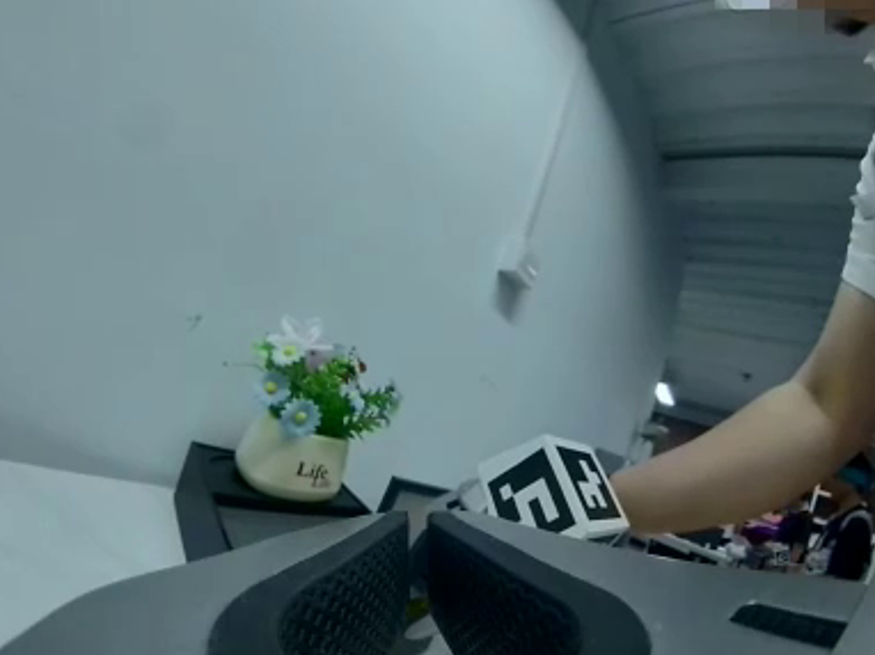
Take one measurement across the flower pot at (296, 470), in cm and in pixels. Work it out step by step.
Real size ≈ 12.2 cm
Edge pixels: (238, 444), (343, 479)
Apparent size = √((343 - 238)² + (479 - 444)²) = 111 px
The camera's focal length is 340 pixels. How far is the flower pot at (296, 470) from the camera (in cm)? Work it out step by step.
Depth = focal length × real size / apparent size = 340 × 12.2 / 111 = 37.4 cm
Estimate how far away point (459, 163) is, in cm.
60.0
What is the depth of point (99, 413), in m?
0.319
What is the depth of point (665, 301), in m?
1.814
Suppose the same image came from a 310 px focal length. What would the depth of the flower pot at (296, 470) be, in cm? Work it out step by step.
Depth = focal length × real size / apparent size = 310 × 12.2 / 111 = 34.1 cm
